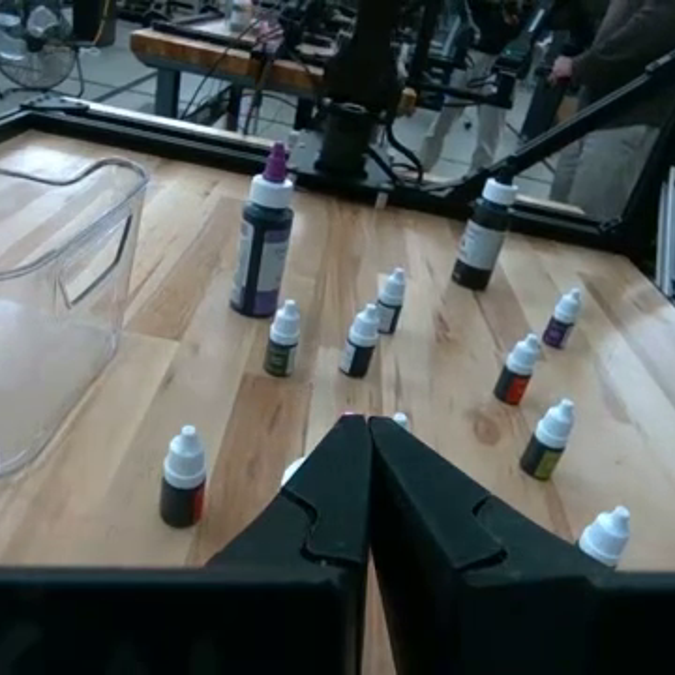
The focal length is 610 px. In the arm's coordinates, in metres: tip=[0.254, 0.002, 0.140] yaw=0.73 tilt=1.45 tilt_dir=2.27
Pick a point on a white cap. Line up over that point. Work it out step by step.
White cap: pixel (188, 452)
Spot straight below the gripper: below the picture
Gap right in the picture ≈ -0.047 m
Gap up in the picture ≈ 0.113 m
Picture right, in the arm's axes = (cos(yaw), sin(yaw)) = (cos(0.73), sin(0.73)) = (0.745, 0.667)
Picture up, in the arm's axes = (-sin(yaw), cos(yaw)) = (-0.667, 0.745)
Move = gap right * picture right + gap up * picture up = -0.047 * (0.745, 0.667) + 0.113 * (-0.667, 0.745) = (-0.110, 0.053) m
Target = tip + move = (0.254, 0.002) + (-0.110, 0.053) = (0.144, 0.055) m
Distance to move = sqrt((-0.110)^2 + 0.053^2) = 0.122 m
Lined up already (within 0.02 m)? 0.122 >= 0.02, so no
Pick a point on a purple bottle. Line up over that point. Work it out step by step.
Purple bottle: pixel (267, 224)
Spot straight below the gripper: below the picture
Gap right in the picture ≈ -0.035 m
Gap up in the picture ≈ 0.301 m
Picture right, in the arm's axes = (cos(yaw), sin(yaw)) = (cos(0.73), sin(0.73)) = (0.745, 0.667)
Picture up, in the arm's axes = (-sin(yaw), cos(yaw)) = (-0.667, 0.745)
Move = gap right * picture right + gap up * picture up = -0.035 * (0.745, 0.667) + 0.301 * (-0.667, 0.745) = (-0.227, 0.201) m
Target = tip + move = (0.254, 0.002) + (-0.227, 0.201) = (0.027, 0.203) m
Distance to move = sqrt((-0.227)^2 + 0.201^2) = 0.303 m
Lined up already (within 0.02 m)? 0.303 >= 0.02, so no
